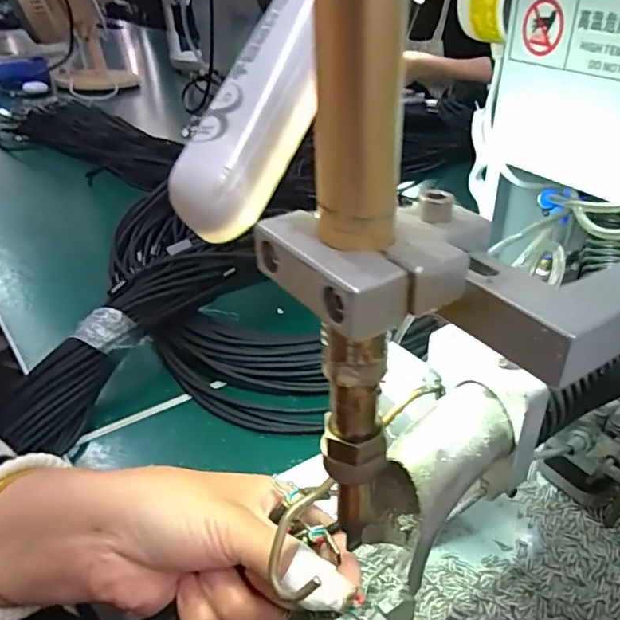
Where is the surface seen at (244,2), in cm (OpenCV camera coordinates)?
(-13.0, -67.8, 131.1)

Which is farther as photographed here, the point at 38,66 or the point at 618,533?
the point at 38,66

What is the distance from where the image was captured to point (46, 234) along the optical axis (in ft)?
5.393

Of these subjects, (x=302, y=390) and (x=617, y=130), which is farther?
(x=302, y=390)

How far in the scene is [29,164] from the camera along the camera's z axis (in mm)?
1635

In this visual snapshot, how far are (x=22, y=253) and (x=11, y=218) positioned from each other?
0.090m

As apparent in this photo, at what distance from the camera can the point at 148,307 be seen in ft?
1.438

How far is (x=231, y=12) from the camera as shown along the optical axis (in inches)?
54.17

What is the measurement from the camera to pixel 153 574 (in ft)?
0.732

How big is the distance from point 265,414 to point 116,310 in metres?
0.132

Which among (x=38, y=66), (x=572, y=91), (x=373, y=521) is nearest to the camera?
(x=373, y=521)

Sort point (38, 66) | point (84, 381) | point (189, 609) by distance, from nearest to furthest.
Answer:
point (189, 609) < point (84, 381) < point (38, 66)

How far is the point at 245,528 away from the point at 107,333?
0.238 m

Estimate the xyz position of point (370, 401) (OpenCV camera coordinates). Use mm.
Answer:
(17, 25, 144)

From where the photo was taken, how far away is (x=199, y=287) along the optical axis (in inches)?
17.93

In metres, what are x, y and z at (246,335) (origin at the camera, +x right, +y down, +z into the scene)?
(-0.046, 0.022, 0.447)

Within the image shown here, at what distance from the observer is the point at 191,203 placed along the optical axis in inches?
5.55

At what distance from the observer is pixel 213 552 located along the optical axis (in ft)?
0.710

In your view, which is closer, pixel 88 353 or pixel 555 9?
pixel 555 9

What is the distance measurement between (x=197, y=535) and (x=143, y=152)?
2.655ft

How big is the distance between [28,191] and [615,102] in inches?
65.04

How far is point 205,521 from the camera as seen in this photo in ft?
0.716

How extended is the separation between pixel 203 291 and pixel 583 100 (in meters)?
0.312
